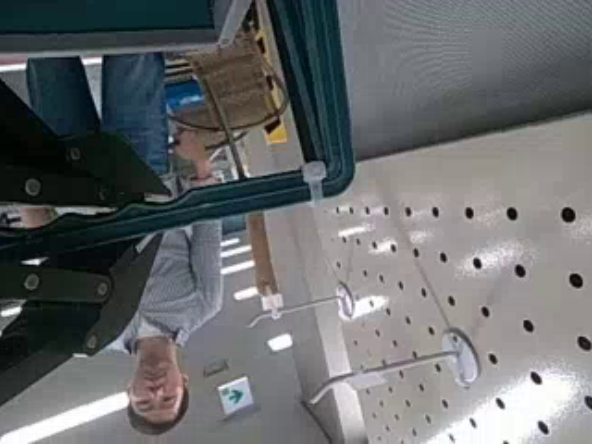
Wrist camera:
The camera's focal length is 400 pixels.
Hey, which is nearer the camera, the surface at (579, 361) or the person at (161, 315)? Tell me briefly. Should be the surface at (579, 361).
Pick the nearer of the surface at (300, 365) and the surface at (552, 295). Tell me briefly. The surface at (552, 295), it seems.
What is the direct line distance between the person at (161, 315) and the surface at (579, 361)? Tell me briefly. Close to 1.352 meters.
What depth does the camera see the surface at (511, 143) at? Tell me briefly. That's 0.174 meters.
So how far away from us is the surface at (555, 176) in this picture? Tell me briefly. About 0.157 meters from the camera.
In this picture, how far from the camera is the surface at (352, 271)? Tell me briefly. Estimated at 0.379 meters.
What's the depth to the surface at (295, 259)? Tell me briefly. I'd estimate 2.586 meters.
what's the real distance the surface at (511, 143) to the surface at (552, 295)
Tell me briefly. About 0.072 meters apart.
